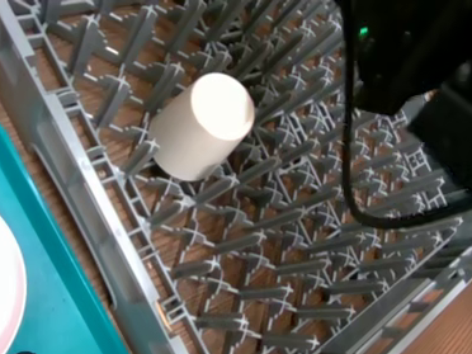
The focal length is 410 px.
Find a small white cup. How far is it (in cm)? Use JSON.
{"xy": [202, 124], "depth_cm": 31.6}
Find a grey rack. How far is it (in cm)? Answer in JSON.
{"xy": [274, 298], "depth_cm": 39.7}
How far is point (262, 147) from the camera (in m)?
0.46
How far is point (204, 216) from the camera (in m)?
0.43
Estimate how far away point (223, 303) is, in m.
0.42
